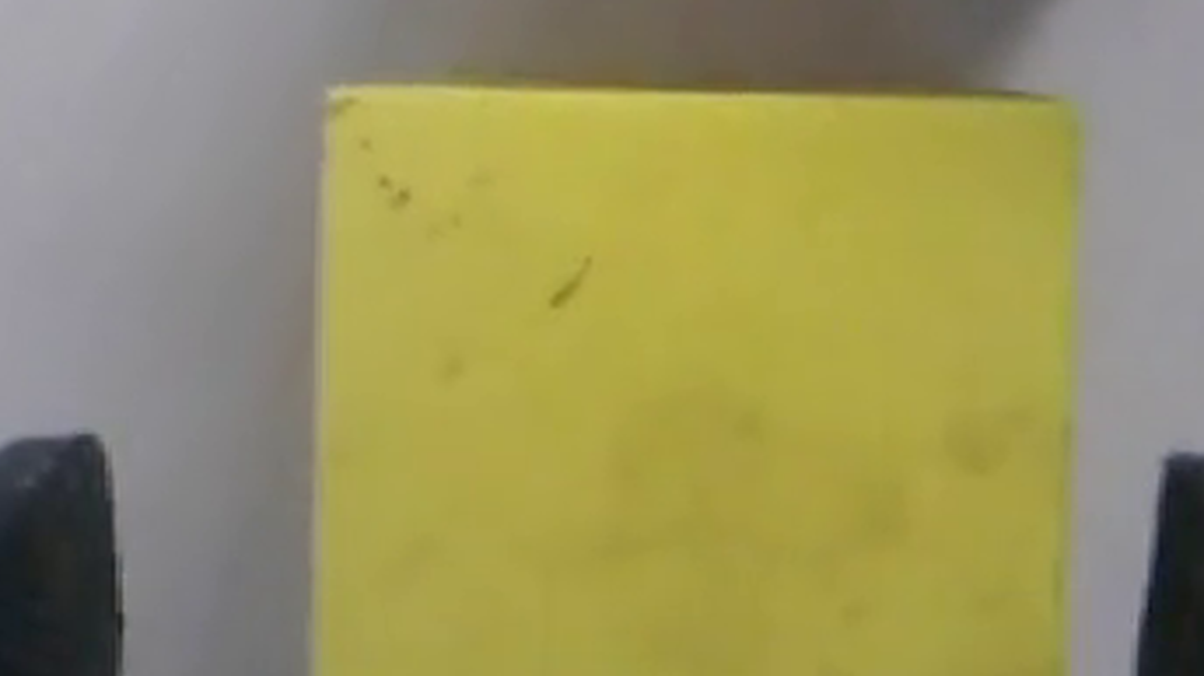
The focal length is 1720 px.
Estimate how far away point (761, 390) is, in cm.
13.5
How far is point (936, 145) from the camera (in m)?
0.133
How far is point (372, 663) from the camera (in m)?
0.136
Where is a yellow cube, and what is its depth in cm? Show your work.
Position in the image: (694, 387)
Edges: (321, 464), (1067, 479)
Span in the image = √((1067 - 321)² + (479 - 464)²) = 746 px
Actual span ≈ 5.8 cm
Depth = focal length × actual span / span in the image = 1720 × 5.8 / 746 = 13.4 cm
